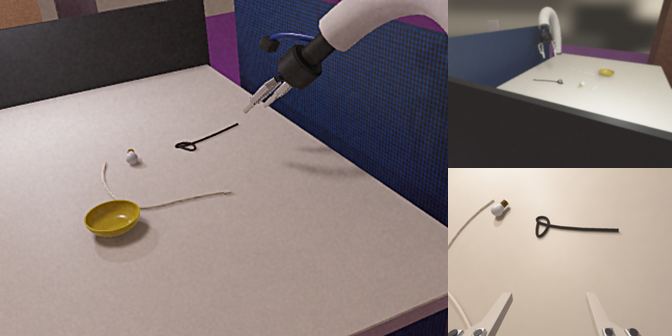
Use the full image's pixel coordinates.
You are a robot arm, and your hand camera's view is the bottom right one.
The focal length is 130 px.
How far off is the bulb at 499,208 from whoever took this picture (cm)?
It's roughly 32.6 cm from the lens.

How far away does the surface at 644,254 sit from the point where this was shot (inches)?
Depth: 9.0 in.

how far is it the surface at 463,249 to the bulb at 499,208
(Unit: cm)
I get 13.5 cm.

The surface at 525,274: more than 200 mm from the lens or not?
yep

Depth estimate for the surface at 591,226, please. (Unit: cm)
It's 27.3 cm away.

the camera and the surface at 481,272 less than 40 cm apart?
yep

